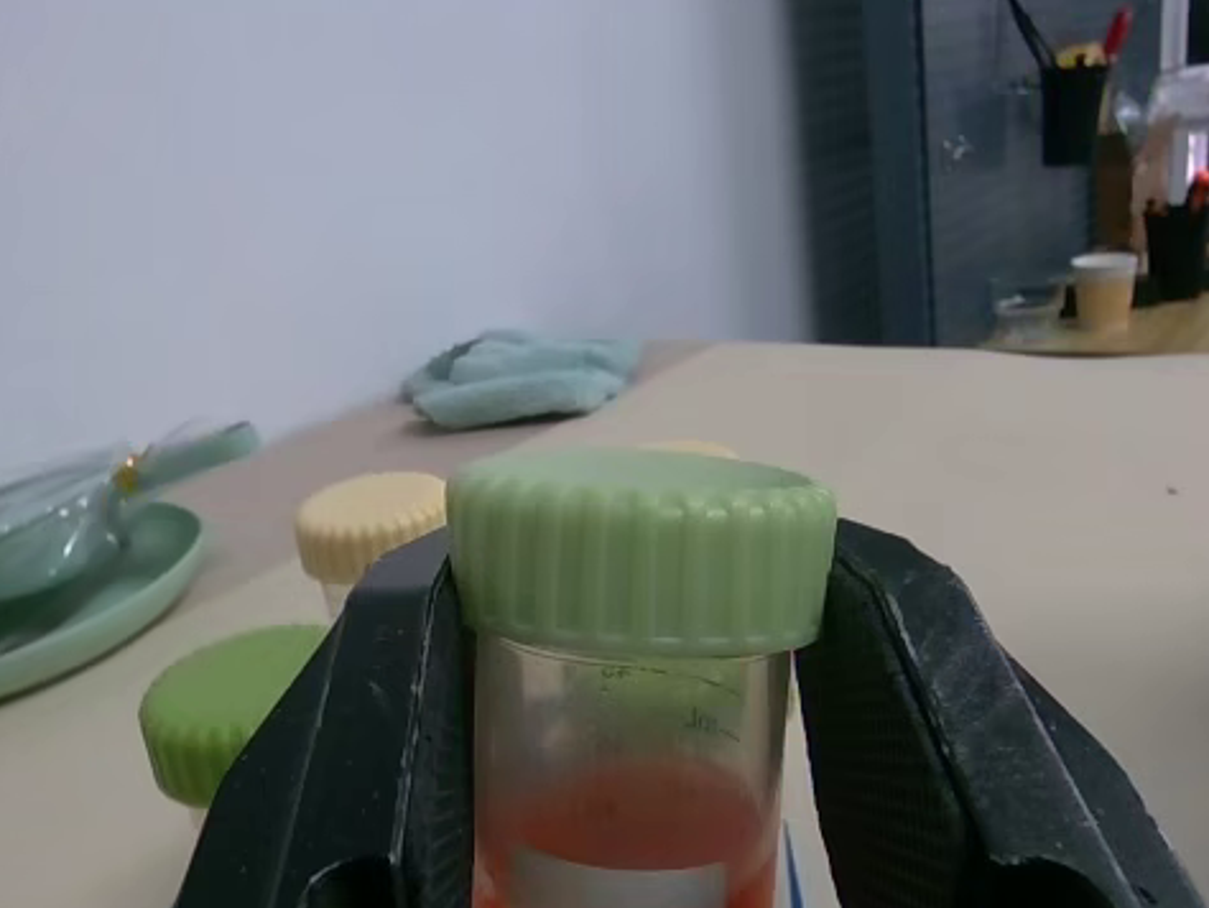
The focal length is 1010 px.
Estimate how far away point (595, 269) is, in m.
0.94
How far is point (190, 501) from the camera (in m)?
0.62
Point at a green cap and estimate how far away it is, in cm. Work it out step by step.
Location: (618, 552)
Edge pixels: (452, 552), (832, 552)
Apparent span = 832 - 452 = 380 px
True span ~ 3.0 cm
Distance from the camera = focal length * true span / apparent span = 1010 * 3.0 / 380 = 8.0 cm
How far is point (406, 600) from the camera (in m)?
0.08
